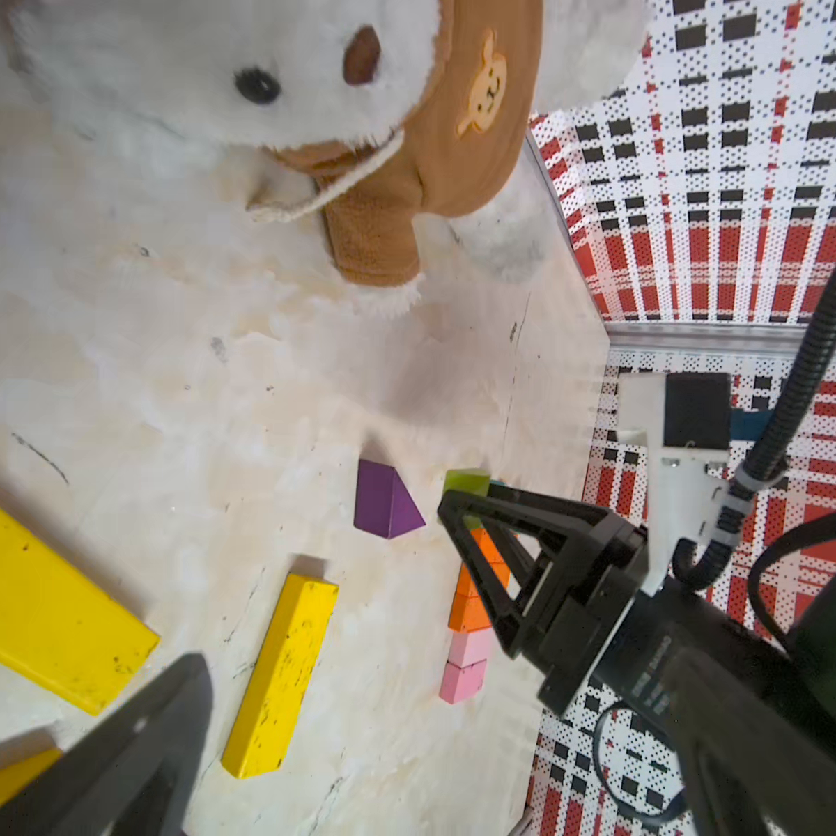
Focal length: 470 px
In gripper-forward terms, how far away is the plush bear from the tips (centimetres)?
about 11.0 cm
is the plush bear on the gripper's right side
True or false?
false
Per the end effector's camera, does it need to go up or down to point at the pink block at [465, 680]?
down
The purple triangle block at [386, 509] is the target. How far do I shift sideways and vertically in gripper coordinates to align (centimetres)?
left 3.0 cm, then down 8.7 cm
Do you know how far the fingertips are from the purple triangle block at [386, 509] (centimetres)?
about 18.8 cm
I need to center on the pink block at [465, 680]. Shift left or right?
right
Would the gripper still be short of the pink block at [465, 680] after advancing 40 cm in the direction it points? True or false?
false
